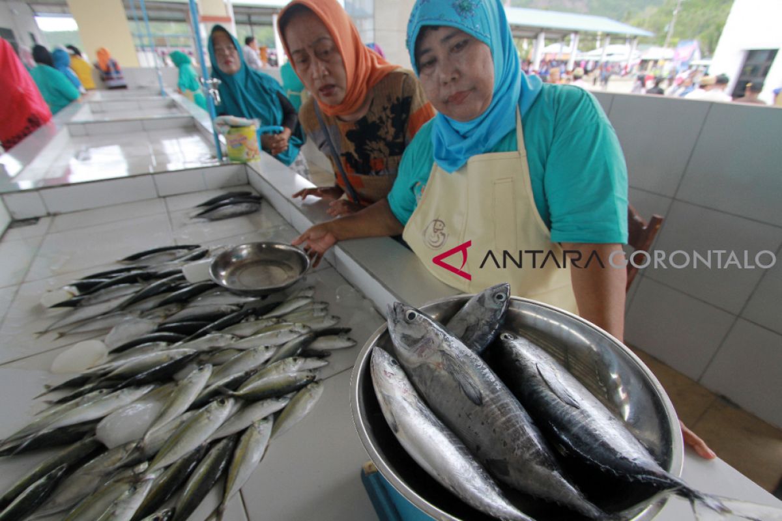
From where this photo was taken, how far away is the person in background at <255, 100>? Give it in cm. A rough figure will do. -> about 210 cm
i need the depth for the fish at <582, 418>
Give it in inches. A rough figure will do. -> about 17 in
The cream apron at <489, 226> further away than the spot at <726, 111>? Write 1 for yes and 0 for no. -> 0
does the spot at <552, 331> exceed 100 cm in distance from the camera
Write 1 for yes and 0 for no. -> 0
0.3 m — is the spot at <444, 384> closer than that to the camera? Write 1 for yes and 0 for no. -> 0
